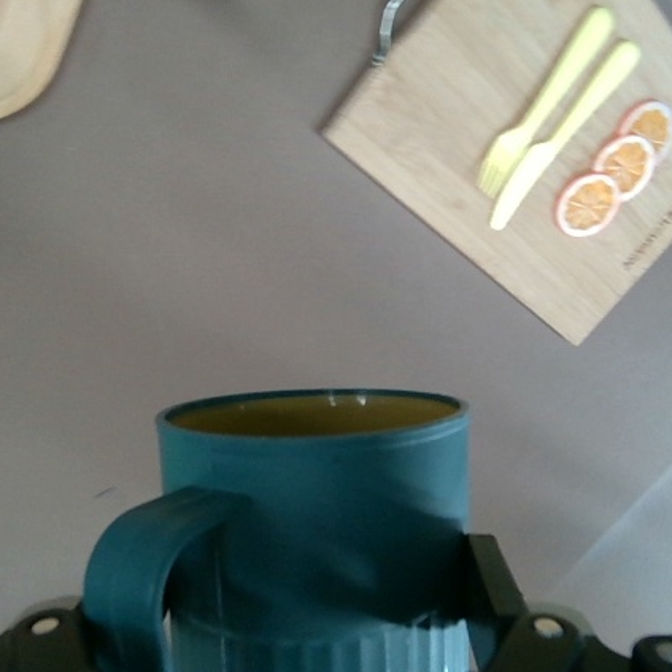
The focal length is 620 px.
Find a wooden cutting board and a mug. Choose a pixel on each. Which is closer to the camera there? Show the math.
Wooden cutting board: pixel (420, 119), depth ≈ 45.9 cm
Mug: pixel (296, 552), depth ≈ 11.7 cm
Depths: 11.7 < 45.9
Closer to the camera: mug
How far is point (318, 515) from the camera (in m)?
0.117
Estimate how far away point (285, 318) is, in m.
0.519
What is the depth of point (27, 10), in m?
0.367
